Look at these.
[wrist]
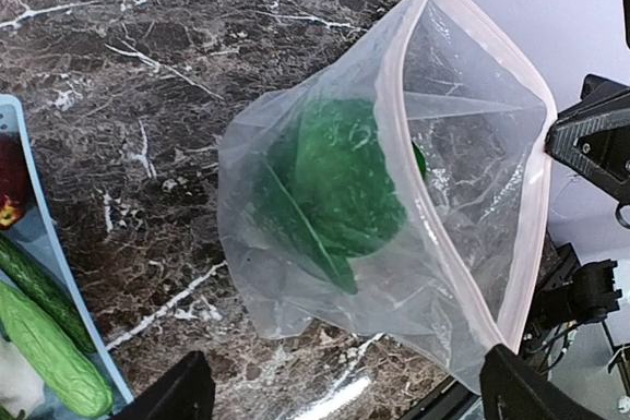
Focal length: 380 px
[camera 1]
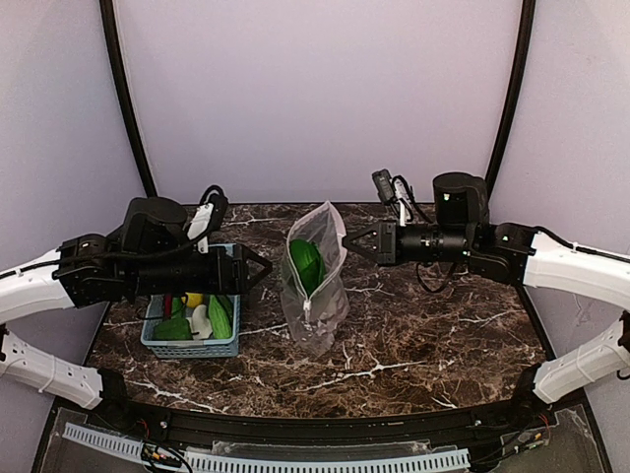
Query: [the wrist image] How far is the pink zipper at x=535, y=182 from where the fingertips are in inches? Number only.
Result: 5.4
